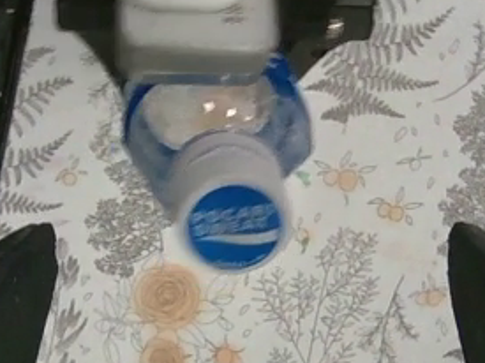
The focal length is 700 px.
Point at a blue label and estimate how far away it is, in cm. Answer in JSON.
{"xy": [233, 226], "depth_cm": 17.4}
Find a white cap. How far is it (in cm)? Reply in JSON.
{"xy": [226, 187], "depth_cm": 17.0}
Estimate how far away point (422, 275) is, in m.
0.428
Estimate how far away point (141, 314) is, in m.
0.416
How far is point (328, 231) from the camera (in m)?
0.417
